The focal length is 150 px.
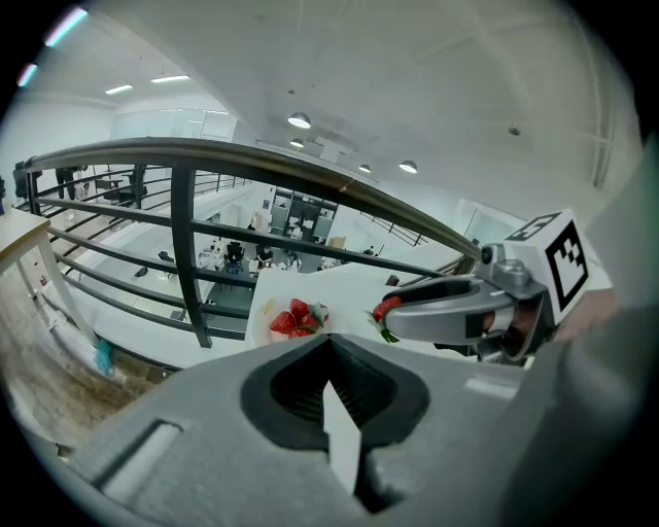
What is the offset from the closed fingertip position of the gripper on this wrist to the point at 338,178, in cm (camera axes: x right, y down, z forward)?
(1.7, -27.2, 27.4)

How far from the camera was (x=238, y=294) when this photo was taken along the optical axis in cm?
413.4

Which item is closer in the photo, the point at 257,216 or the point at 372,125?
the point at 372,125

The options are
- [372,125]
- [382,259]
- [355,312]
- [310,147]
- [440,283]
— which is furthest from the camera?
[310,147]

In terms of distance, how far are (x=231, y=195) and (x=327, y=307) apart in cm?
507.1

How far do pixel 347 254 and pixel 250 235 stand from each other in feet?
1.062

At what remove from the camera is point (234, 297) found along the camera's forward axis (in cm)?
397.1

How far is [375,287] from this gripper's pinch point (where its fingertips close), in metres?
0.375

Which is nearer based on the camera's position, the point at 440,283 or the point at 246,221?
the point at 440,283

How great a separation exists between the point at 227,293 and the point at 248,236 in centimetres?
458.1

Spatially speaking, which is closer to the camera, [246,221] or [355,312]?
[355,312]

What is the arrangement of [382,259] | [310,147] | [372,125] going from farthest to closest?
[310,147] > [372,125] > [382,259]

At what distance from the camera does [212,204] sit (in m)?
2.995

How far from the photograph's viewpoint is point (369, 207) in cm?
44.6

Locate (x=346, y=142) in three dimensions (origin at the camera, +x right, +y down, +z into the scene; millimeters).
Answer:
(686, -4630, 5188)

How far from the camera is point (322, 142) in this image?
5172 mm

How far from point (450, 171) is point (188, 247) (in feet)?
18.921

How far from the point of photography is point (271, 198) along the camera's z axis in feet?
21.865

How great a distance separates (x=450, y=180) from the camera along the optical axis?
3784 millimetres

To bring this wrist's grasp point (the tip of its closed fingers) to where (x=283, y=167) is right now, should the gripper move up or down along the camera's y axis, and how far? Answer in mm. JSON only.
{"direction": "up", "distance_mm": 283}

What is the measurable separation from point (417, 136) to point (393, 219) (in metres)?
5.015

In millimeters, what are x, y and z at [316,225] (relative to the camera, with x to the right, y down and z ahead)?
(-597, -1710, 7436)

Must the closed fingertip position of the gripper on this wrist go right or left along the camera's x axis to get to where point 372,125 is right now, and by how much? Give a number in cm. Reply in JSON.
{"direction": "right", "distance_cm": 130.6}

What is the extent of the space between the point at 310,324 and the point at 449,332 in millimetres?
176

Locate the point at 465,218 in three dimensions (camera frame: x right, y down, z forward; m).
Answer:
(4.624, -1.429, 4.152)

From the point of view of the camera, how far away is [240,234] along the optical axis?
423 millimetres

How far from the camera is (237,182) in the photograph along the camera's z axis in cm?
473.9
